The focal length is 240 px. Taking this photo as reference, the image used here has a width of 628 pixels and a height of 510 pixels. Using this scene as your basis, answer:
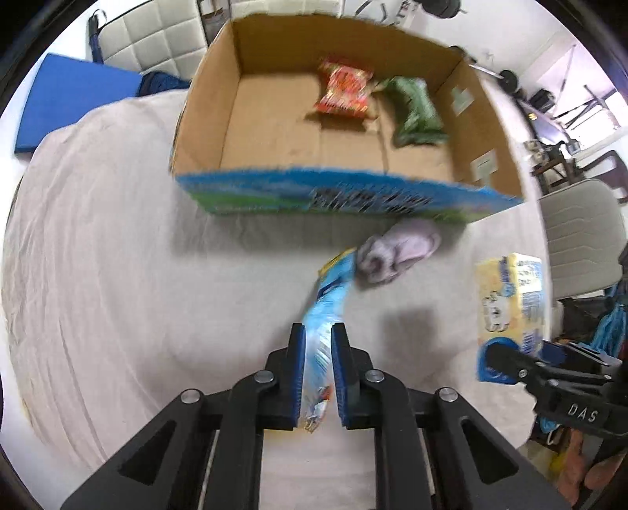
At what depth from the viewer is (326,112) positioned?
265 mm

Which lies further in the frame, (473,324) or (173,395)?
(473,324)

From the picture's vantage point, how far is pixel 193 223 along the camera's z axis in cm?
25.1

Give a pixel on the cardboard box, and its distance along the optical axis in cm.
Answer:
(220,118), 23.1 cm

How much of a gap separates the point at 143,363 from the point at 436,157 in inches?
18.62

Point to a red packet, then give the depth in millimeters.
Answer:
[345,88], 261 millimeters

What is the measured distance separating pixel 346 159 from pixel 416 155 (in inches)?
4.04

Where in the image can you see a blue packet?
[328,302]

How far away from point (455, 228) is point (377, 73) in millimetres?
264

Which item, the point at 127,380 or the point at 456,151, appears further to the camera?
the point at 456,151

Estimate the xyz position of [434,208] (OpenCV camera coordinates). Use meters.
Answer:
(0.125, -0.060, 0.226)

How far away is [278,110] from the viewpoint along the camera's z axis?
0.900 ft

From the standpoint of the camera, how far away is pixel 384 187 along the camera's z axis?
0.18 m

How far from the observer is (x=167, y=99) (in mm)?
268

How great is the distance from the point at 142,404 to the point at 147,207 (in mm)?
254

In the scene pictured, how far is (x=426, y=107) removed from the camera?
0.798 feet

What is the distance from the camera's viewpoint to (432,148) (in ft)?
0.94

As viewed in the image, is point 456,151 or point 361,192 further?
point 456,151

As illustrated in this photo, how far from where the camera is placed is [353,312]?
0.26 meters

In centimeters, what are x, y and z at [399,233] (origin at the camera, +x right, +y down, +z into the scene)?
(8.8, -3.3, 24.1)

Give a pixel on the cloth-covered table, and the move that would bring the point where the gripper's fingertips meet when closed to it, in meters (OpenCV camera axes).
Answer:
[118, 255], offset (-0.253, -0.047, 0.102)
